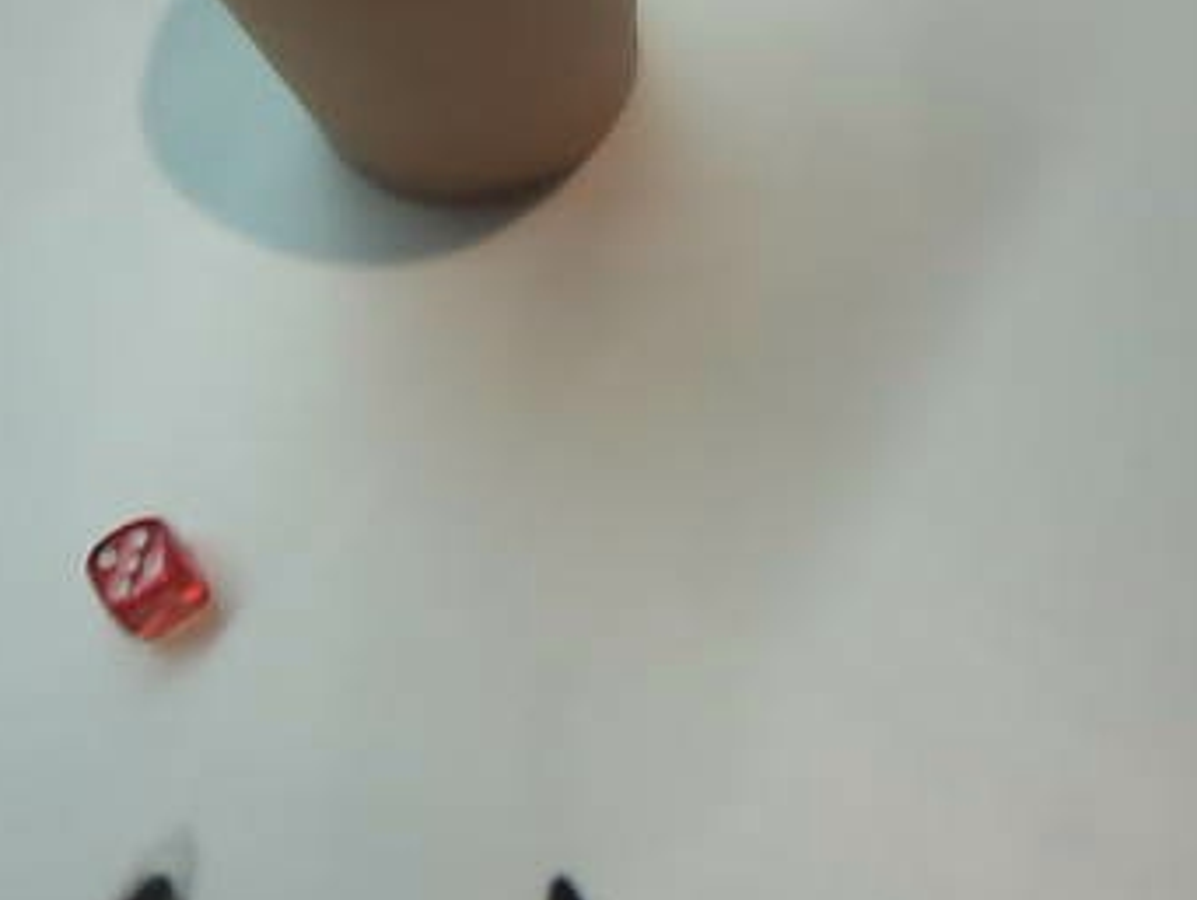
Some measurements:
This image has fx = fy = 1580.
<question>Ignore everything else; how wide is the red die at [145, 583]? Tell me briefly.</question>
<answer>Looks like 1.3 cm.</answer>
